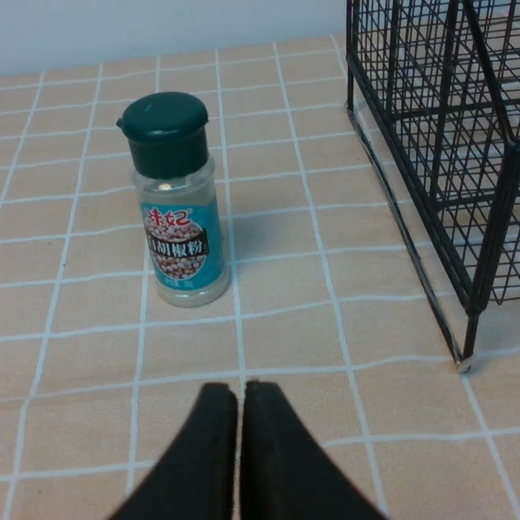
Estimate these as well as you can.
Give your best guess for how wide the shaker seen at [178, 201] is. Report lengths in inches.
Roughly 1.4 inches.

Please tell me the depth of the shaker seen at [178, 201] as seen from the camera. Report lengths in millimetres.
Roughly 284 millimetres.

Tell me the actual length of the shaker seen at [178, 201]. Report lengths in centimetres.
Roughly 10.7 centimetres.

